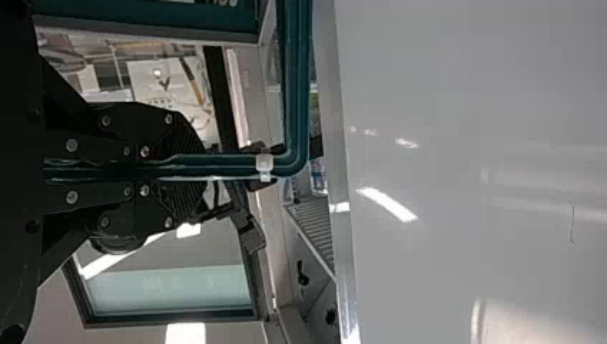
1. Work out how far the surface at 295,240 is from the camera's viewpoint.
Roughly 859 millimetres.
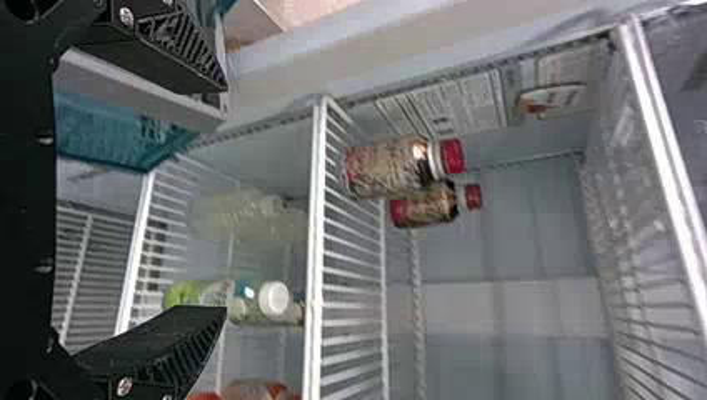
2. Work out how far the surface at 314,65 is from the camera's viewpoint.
Roughly 371 millimetres.
